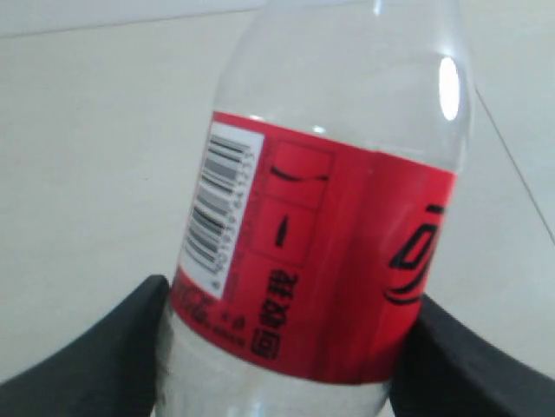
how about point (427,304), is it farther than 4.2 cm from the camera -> yes
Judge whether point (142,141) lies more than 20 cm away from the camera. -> yes
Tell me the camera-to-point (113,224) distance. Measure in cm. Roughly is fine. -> about 40 cm
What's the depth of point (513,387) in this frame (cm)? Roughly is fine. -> about 7 cm
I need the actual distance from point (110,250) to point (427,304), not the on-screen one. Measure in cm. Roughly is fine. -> about 35 cm
